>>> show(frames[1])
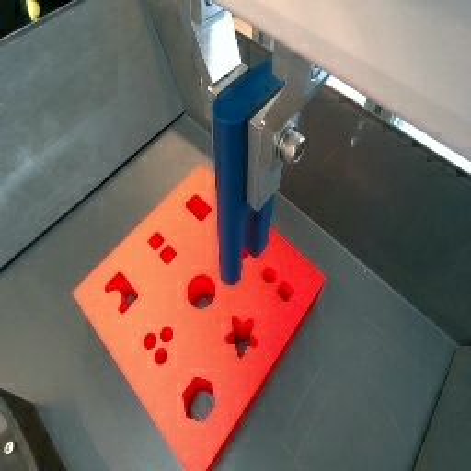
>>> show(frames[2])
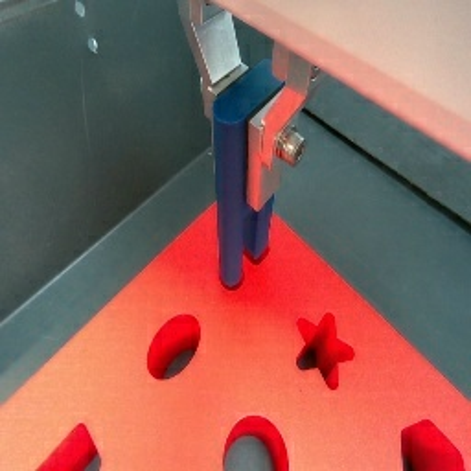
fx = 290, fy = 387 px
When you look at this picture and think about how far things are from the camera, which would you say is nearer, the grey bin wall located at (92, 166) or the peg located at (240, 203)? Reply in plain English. Closer: the peg
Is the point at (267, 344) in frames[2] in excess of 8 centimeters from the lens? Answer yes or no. yes
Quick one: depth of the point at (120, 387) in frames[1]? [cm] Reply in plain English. Approximately 36 centimeters.
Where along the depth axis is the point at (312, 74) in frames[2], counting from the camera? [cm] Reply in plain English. That's 10 centimeters.
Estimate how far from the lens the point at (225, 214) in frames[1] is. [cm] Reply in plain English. It's about 15 centimeters away.
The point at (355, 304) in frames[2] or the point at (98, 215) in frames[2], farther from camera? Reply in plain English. The point at (98, 215) in frames[2].
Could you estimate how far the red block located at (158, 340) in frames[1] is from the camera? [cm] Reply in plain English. 33 centimeters or so.
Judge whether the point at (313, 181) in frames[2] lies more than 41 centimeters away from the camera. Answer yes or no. no
